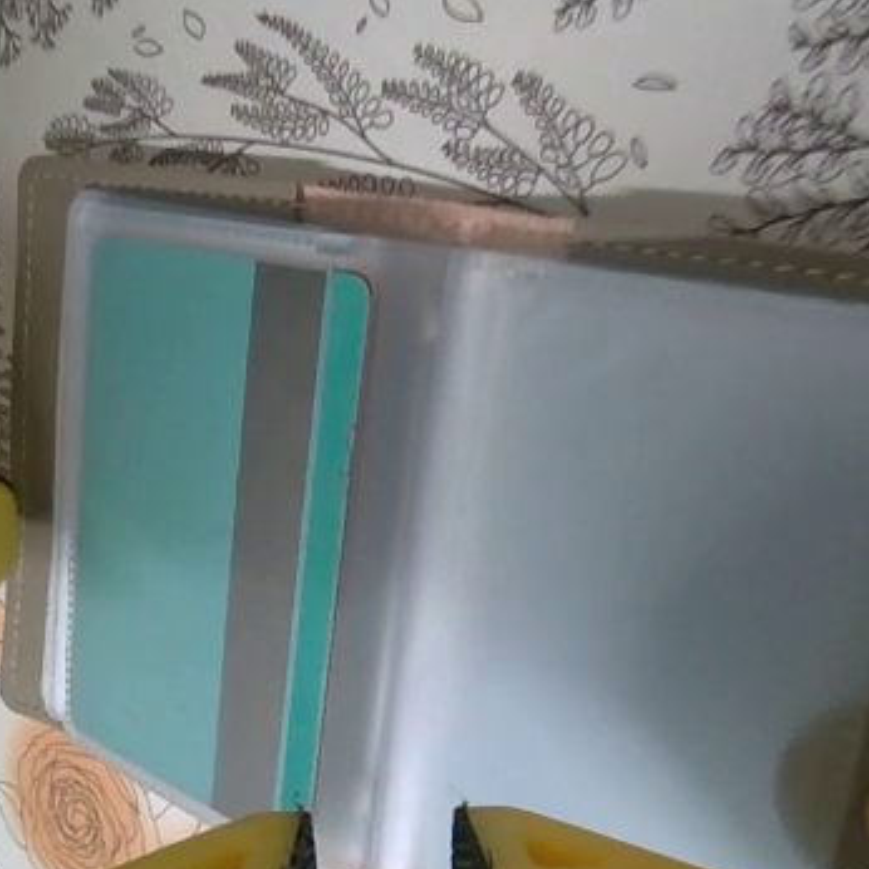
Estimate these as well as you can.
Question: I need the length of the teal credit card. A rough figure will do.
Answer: My estimate is 0.09 m.

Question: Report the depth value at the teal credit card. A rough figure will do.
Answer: 0.14 m or so.

